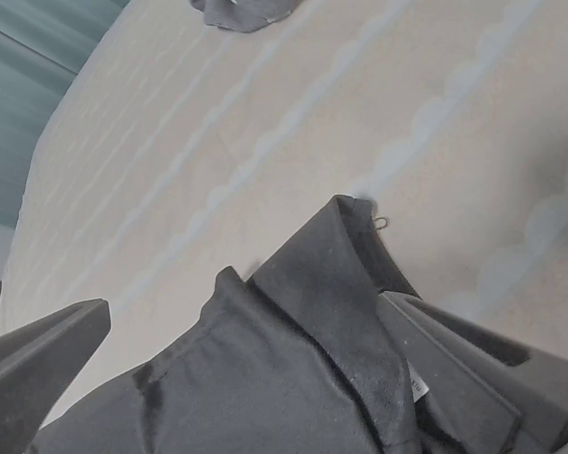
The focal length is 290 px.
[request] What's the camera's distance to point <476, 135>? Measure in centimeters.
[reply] Roughly 12.9cm from the viewpoint.
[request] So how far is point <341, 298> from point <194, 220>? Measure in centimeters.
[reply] 13.6cm
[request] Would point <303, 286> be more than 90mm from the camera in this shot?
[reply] yep
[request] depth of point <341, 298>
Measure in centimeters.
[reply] Its depth is about 14.8cm.
